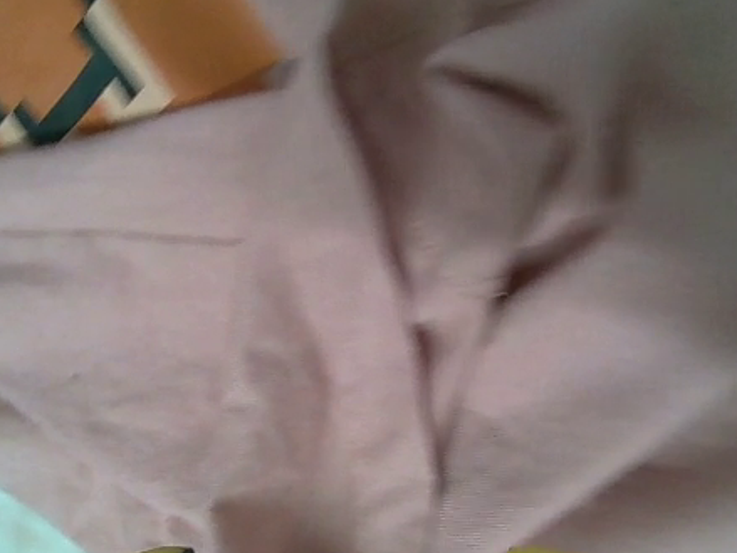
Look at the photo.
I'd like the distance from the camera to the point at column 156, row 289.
18 cm
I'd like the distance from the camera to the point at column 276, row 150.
16 cm
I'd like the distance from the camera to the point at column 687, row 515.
14 cm
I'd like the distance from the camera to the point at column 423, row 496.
17 cm
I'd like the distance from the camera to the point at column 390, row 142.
15 cm
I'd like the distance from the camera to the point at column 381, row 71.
15 cm
